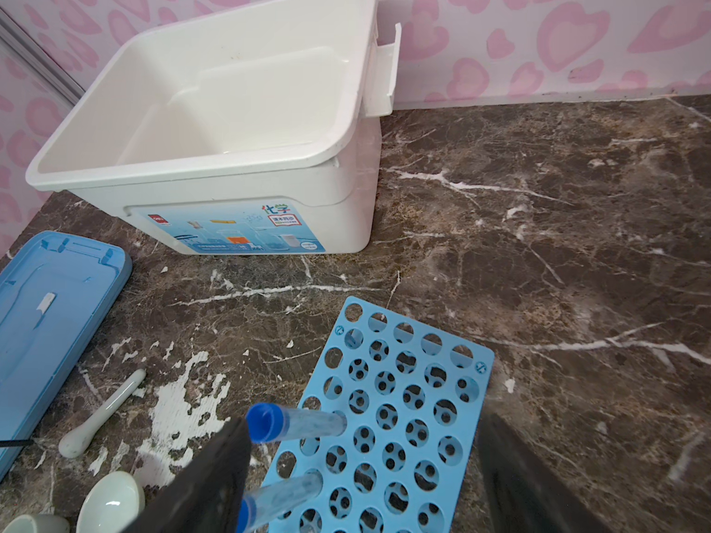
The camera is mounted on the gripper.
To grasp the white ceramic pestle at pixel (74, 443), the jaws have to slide left.
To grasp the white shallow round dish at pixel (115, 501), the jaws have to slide left.
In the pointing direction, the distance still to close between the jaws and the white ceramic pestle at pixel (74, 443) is 5.8 inches.
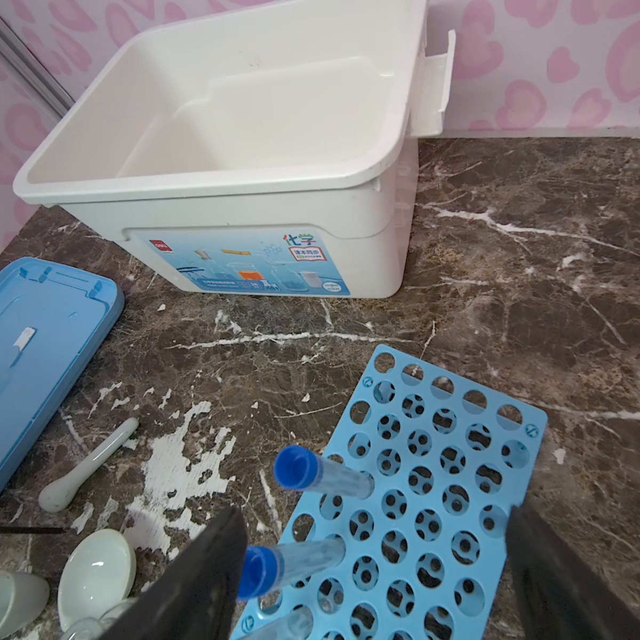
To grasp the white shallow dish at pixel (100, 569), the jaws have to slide left.
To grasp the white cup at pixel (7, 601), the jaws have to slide left.
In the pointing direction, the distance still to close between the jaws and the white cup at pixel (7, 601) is 4.0 inches.
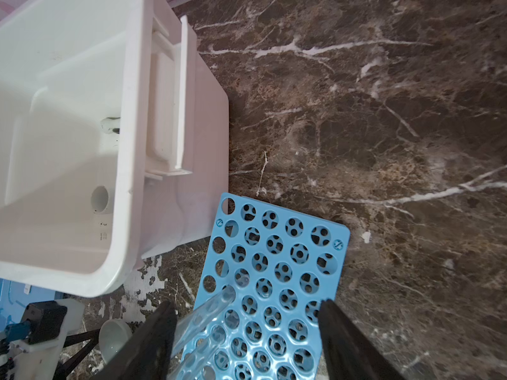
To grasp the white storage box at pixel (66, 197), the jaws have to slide left.
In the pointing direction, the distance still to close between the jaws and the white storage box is 9.9 inches.
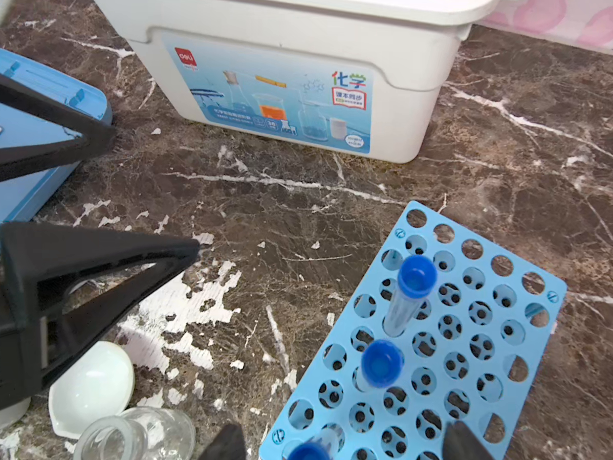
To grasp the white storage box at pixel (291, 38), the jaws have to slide left.
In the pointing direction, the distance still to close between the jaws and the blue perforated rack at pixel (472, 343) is 4.8 inches.
